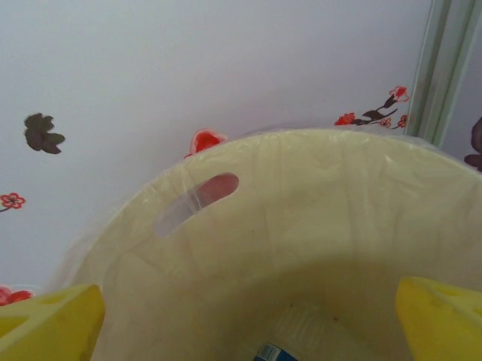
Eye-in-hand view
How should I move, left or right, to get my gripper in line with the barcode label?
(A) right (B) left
(A) right
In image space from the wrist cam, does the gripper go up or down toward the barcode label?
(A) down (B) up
(A) down
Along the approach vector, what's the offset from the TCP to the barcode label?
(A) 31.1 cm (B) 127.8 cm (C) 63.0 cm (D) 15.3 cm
(D) 15.3 cm
